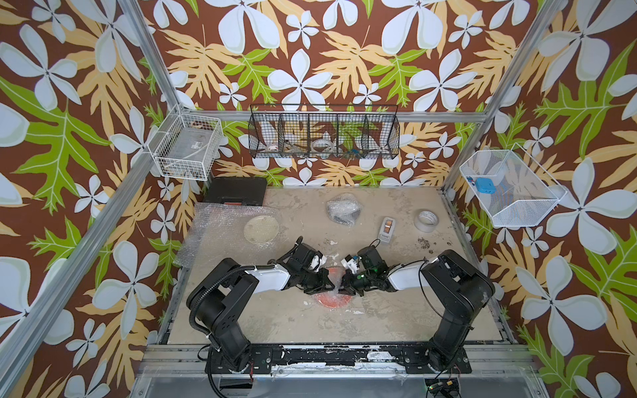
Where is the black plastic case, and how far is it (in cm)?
(243, 190), 121.0 cm
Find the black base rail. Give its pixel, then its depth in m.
(315, 358), 0.765 m
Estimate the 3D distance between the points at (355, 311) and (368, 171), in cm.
65.8
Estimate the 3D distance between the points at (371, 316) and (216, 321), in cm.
56.7
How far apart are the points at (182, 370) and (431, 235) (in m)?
1.037
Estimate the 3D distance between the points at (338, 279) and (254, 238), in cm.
39.6
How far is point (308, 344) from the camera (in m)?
0.802
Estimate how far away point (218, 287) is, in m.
0.536
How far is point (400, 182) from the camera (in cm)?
125.9
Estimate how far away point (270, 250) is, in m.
0.993
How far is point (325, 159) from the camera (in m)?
1.136
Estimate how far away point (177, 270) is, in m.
0.967
